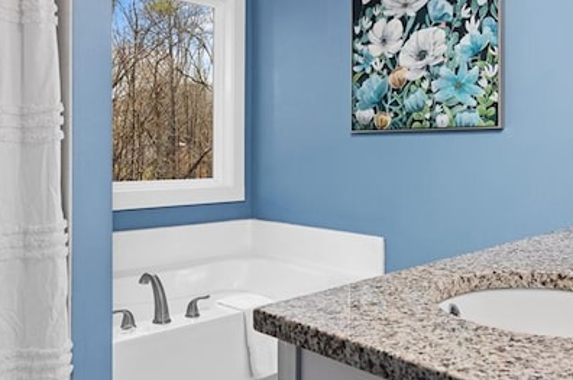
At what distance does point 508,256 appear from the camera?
121 cm

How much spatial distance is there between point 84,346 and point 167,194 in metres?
1.34

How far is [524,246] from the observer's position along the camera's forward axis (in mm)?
1324

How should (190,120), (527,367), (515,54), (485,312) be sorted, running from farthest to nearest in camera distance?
(190,120) > (515,54) > (485,312) > (527,367)

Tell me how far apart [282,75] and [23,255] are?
1941mm

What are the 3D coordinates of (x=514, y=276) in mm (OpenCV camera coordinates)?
(430, 162, 1072)

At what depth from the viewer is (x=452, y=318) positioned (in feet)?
2.59

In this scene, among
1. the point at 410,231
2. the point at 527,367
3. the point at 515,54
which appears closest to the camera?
the point at 527,367

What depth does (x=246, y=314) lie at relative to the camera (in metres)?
2.48

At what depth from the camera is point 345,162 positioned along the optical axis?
2.92 meters

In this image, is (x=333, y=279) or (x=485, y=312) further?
(x=333, y=279)

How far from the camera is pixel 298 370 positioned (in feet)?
2.65

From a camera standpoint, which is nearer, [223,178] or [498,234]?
[498,234]

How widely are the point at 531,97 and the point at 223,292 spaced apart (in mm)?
1930

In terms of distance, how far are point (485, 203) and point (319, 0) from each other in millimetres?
1410

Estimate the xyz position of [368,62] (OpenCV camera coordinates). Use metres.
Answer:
(0.41, -0.63, 2.73)

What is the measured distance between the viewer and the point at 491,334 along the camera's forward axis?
2.39ft

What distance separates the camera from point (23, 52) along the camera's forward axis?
160 centimetres

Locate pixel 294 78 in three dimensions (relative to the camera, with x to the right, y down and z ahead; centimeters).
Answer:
(5, -64, 315)

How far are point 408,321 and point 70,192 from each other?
1.25 meters

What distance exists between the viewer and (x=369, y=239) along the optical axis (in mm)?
2805

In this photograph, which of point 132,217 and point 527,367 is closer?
point 527,367

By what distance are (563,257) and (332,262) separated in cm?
184
